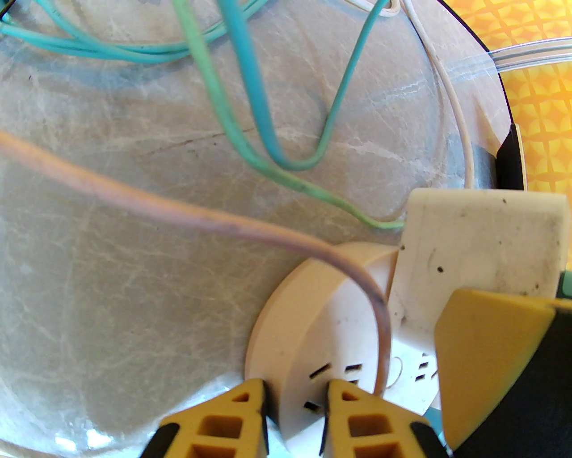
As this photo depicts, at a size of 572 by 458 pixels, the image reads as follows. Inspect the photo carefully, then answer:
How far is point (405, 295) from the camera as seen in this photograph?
0.305 ft

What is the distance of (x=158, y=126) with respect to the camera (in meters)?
0.081

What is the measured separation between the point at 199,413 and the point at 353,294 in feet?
0.194

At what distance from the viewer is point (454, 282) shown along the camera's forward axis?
7.5 centimetres

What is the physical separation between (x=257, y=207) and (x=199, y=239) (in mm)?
23

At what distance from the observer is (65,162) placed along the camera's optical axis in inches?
2.57

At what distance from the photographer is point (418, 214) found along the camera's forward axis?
0.091 m

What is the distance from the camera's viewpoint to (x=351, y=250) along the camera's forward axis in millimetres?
109

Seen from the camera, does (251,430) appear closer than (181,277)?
Yes

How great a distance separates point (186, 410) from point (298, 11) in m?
0.160

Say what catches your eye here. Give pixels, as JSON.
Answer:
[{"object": "pink cable", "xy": [178, 210]}]

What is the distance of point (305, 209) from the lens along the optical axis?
0.111 m

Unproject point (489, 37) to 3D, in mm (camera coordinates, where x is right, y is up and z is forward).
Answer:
(353, 351, 322)

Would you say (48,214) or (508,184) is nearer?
(48,214)

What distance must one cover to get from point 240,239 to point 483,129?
10.34 inches

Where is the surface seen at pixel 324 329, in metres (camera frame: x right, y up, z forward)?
(0.012, -0.028, 0.089)

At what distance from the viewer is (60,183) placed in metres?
0.065
